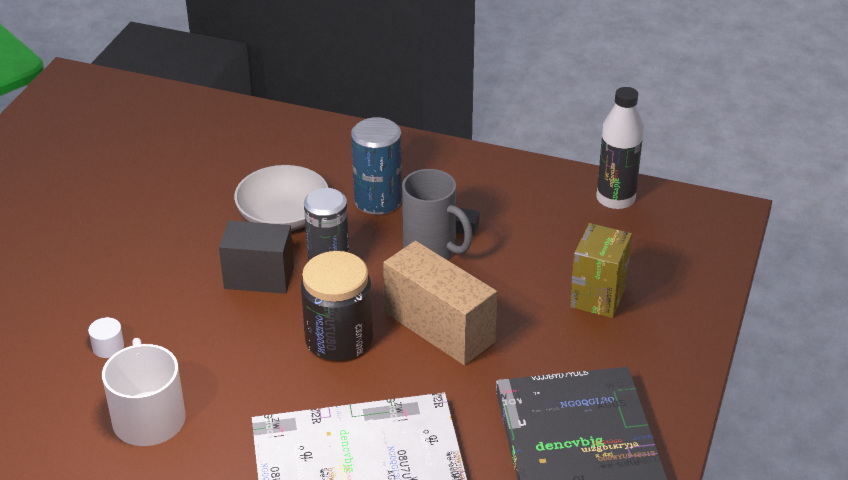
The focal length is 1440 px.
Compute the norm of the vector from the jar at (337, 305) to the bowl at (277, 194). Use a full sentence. The jar at (337, 305) and the bowl at (277, 194) are 1.1ft apart.
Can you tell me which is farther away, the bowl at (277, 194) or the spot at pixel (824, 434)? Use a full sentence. From the camera's viewpoint, the farther of the bowl at (277, 194) and the spot at pixel (824, 434) is the spot at pixel (824, 434).
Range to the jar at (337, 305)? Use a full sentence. From the lens, the jar at (337, 305) is about 5.5ft away.
